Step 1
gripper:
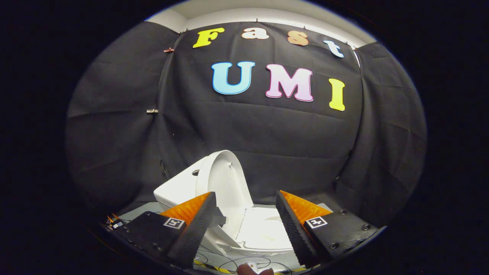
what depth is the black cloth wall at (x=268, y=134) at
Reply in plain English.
Roughly 35.6 inches from the viewpoint.
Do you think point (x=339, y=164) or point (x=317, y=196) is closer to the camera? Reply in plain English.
point (x=339, y=164)
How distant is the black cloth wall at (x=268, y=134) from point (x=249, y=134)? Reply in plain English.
About 5.4 inches, straight-line.
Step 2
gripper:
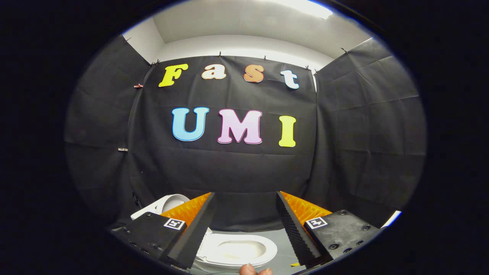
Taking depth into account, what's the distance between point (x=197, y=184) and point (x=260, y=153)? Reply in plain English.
Looks like 24.7 inches.
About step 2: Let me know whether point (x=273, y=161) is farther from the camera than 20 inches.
Yes
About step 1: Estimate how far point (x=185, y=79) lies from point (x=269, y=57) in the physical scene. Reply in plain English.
Around 28.8 inches, point to point.
